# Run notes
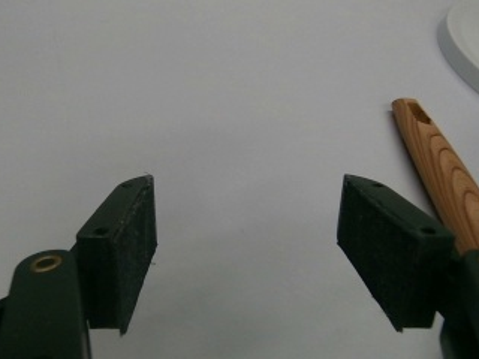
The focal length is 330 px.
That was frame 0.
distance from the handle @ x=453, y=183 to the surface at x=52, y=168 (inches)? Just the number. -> 7.9
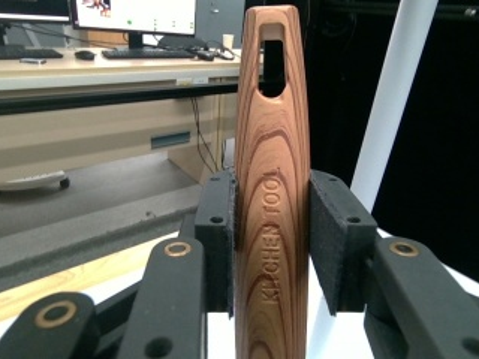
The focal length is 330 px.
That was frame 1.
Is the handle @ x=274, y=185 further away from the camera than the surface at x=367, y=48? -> No
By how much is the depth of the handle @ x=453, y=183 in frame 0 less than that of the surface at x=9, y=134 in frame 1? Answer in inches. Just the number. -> 39.4
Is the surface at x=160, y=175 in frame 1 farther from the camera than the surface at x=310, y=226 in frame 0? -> Yes
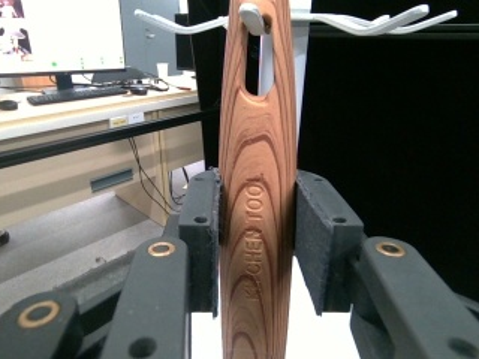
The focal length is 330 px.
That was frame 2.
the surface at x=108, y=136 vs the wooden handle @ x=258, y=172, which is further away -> surface at x=108, y=136
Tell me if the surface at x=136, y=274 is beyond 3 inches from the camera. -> No
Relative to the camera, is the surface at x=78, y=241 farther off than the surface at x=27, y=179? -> Yes
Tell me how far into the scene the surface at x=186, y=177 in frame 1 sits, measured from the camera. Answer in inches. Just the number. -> 79.0
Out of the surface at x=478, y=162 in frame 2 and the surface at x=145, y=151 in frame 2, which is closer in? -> surface at x=478, y=162 in frame 2
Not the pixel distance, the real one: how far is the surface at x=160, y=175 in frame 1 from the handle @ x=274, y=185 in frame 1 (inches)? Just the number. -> 77.1
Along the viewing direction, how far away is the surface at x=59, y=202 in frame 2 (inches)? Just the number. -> 52.3
